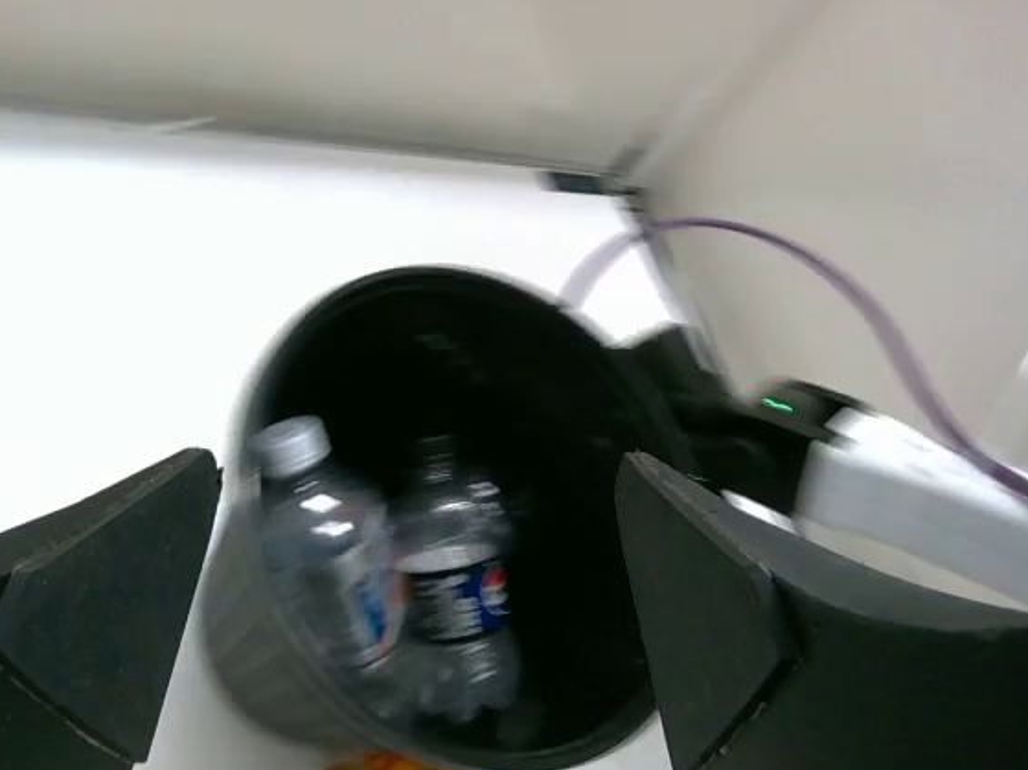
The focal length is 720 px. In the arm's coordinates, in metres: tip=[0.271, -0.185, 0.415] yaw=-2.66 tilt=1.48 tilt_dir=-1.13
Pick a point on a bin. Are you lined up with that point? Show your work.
Bin: at (600, 491)
Spot straight below the gripper: (141, 727)
Offset right in the picture ~ 0.199 m
Offset up in the picture ~ 0.113 m
Picture right, in the arm's axes = (cos(yaw), sin(yaw)) = (cos(-2.66), sin(-2.66)) = (-0.886, -0.463)
Picture up, in the arm's axes = (-sin(yaw), cos(yaw)) = (0.463, -0.886)
Move = offset right * picture right + offset up * picture up = 0.199 * (-0.886, -0.463) + 0.113 * (0.463, -0.886) = (-0.124, -0.192) m
Goal = tip + move = (0.271, -0.185) + (-0.124, -0.192) = (0.147, -0.377) m
Distance to move = sqrt((-0.124)**2 + (-0.192)**2) = 0.229 m
Lined up (within 0.02 m)? 0.229 >= 0.02, so no
